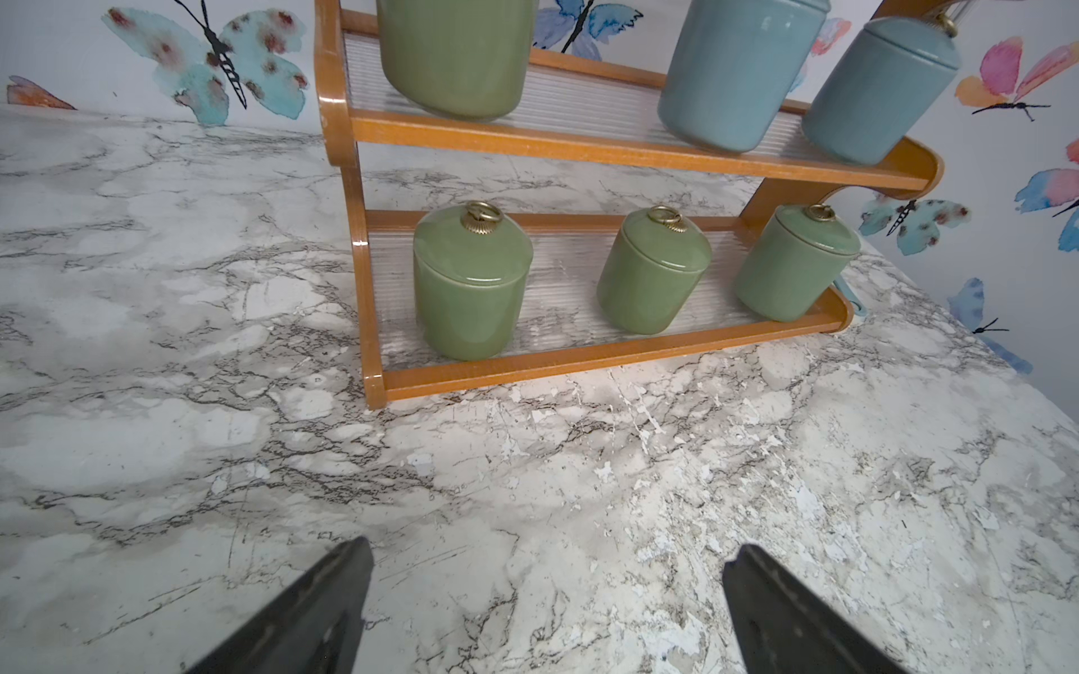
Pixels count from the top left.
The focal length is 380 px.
**How far into the scene is the green canister at (470, 246), counting from the camera in centimeters? Use a full sentence.**
The picture puts the green canister at (470, 246) at a depth of 21.8 centimeters.

**Can the hand, opened 4 centimeters, get around the green canister at (470, 246)?**
no

**Need the green canister at (470, 246)'s length. (Unit: centimeters) Use a full sentence.**
Measured end to end, the green canister at (470, 246) is approximately 9.7 centimeters.

**What is the distance between the camera and the blue canister at (743, 40) in centimeters? Use a full sentence.**
The distance from the camera to the blue canister at (743, 40) is 20.4 centimeters.

